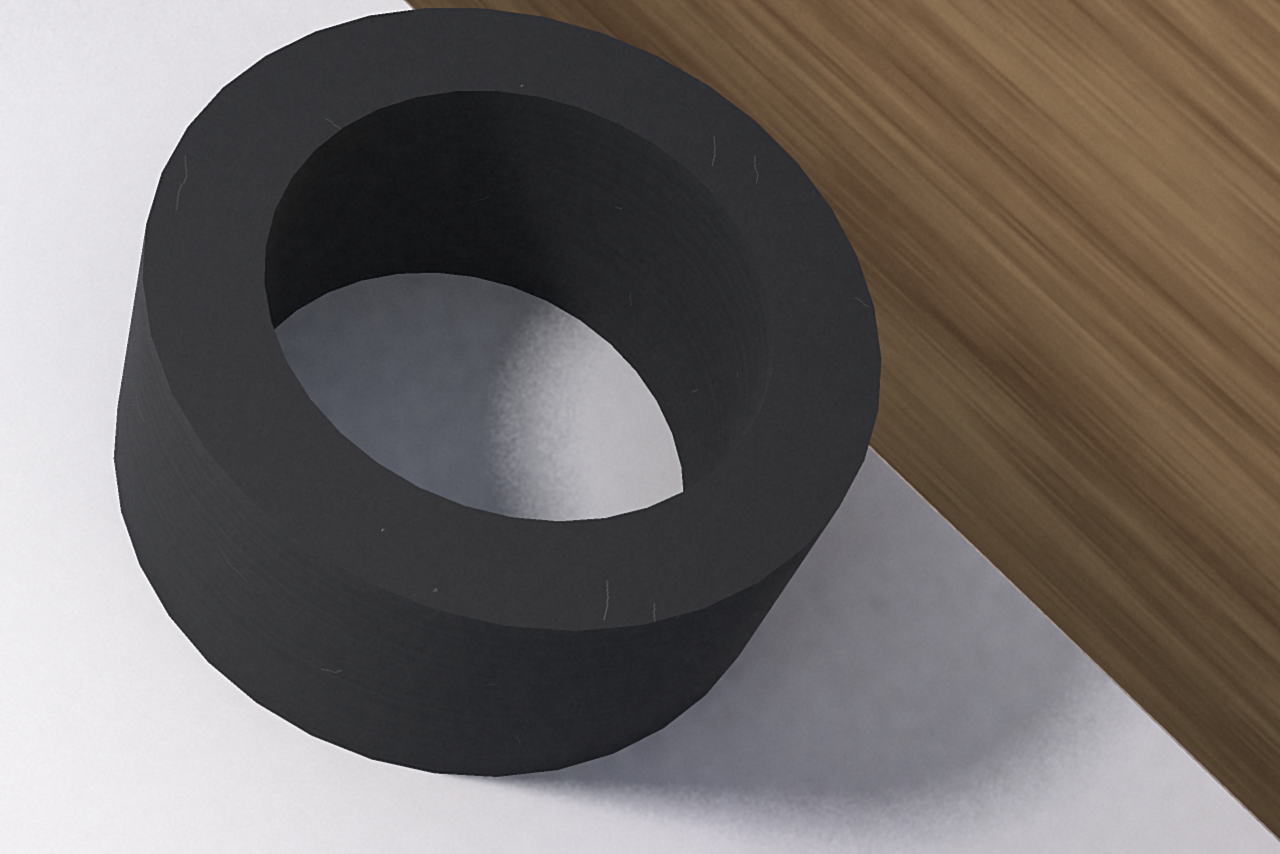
Operator: How far away does the surface at (x=506, y=507) sit from the point where this was shot (m)? Number only.
Robot: 0.372
Operator: How far away does the surface at (x=1026, y=528) sit from the point where this was shot (m)? Number only.
Robot: 0.889
Operator: How far away does the surface at (x=860, y=434) sit from the point where this was shot (m)? Number only.
Robot: 0.338
Operator: How far away does the surface at (x=1002, y=216) sit from the point where this was shot (m)? Number only.
Robot: 0.811
Operator: How far away does the surface at (x=82, y=286) sit from the point where this was shot (m)? Number only.
Robot: 0.372
